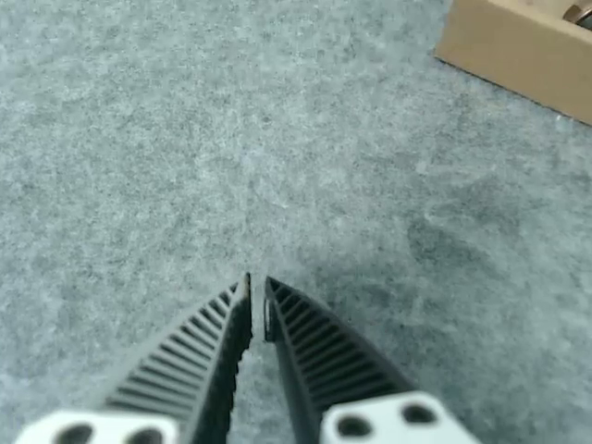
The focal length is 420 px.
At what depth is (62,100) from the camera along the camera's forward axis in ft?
0.634

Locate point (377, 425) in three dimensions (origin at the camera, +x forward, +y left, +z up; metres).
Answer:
(0.070, -0.014, -0.033)

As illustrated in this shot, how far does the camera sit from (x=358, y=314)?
15.3cm

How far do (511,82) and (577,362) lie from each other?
0.114 meters

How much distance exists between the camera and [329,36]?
19.5 centimetres

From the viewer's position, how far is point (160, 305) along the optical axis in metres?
0.158

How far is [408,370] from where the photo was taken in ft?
0.477

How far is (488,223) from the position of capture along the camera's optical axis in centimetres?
16.1

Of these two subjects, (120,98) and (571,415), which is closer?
(571,415)

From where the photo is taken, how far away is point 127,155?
18.1 cm

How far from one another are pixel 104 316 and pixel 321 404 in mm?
109

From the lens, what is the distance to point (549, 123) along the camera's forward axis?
0.566 feet

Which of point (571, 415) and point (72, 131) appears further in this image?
point (72, 131)

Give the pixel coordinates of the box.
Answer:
(518, 47)

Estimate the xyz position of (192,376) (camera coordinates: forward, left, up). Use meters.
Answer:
(0.087, 0.021, -0.032)

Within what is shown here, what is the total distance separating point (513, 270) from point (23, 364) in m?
0.184

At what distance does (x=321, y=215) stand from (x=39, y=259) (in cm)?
11.4
